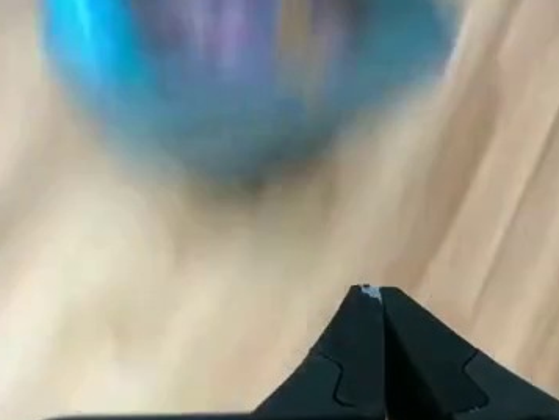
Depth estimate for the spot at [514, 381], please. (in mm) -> 60 millimetres
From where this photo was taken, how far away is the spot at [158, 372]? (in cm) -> 43.4 centimetres
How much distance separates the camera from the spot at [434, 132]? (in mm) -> 519 millimetres
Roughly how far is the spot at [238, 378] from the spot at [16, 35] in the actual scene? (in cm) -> 37.9 centimetres
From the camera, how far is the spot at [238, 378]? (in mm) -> 437 millimetres
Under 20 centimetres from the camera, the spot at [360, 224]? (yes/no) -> no
